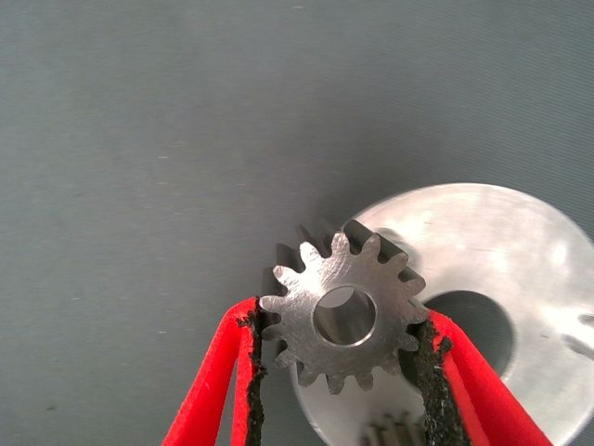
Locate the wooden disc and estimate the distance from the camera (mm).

not visible

Find the shiny round disc. Give the pixel, then the depth in mm.

(x=501, y=237), 140 millimetres

